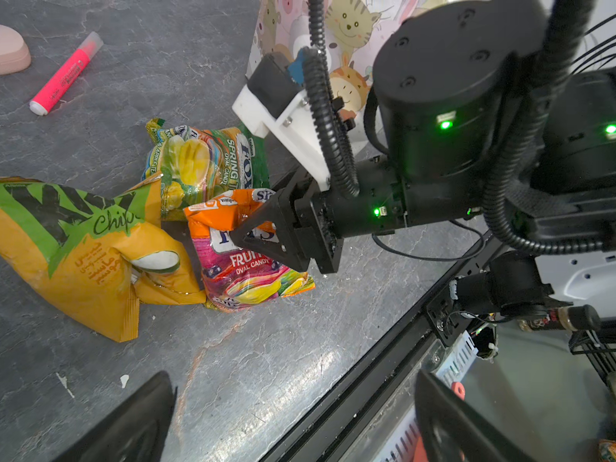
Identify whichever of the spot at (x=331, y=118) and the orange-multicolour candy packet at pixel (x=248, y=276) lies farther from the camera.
the orange-multicolour candy packet at pixel (x=248, y=276)
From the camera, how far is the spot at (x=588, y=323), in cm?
45.9 centimetres
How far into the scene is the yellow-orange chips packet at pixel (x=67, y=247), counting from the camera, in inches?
7.6 inches
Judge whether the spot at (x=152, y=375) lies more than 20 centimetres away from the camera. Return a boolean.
true
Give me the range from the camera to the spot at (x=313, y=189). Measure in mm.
189 millimetres
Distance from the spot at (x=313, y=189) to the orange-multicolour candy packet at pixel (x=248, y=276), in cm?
10.3 centimetres
